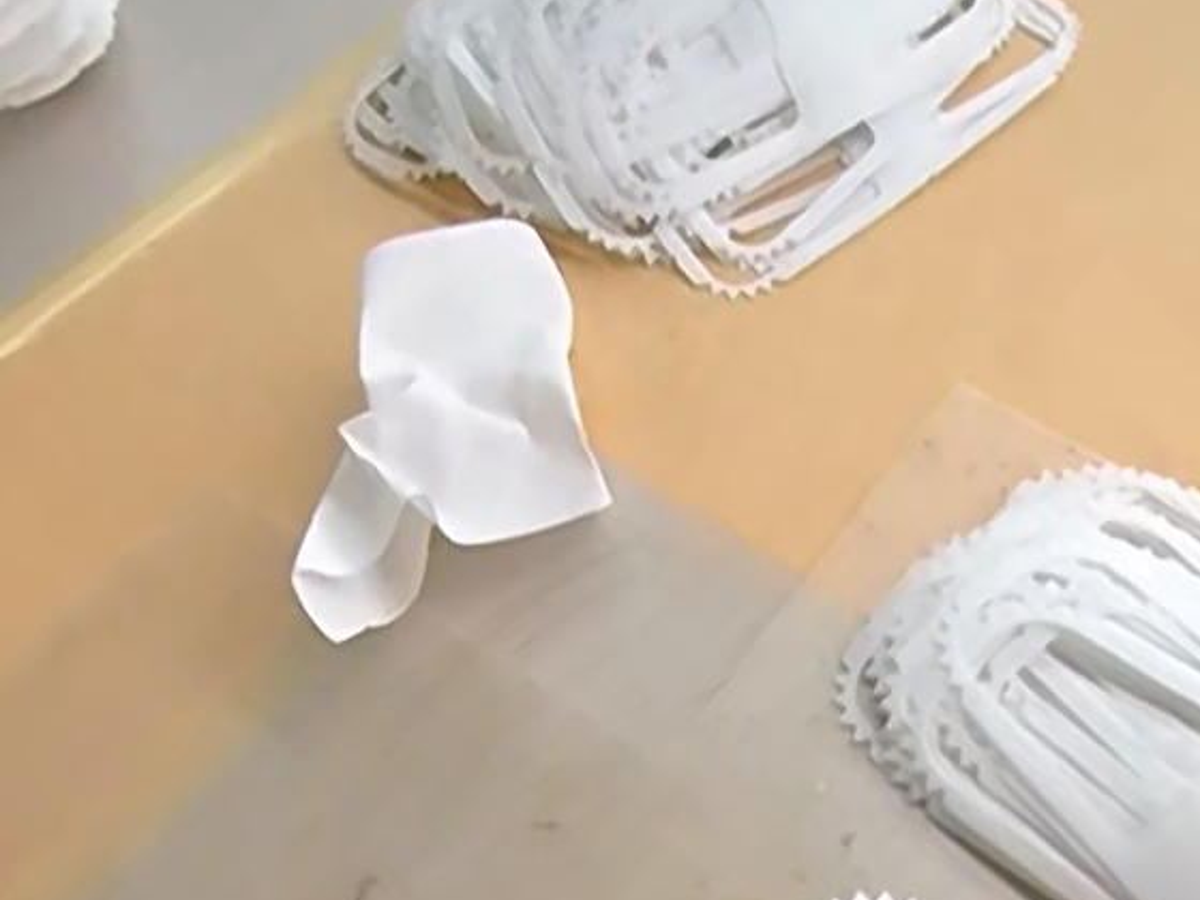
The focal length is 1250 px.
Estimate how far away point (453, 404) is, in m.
0.356
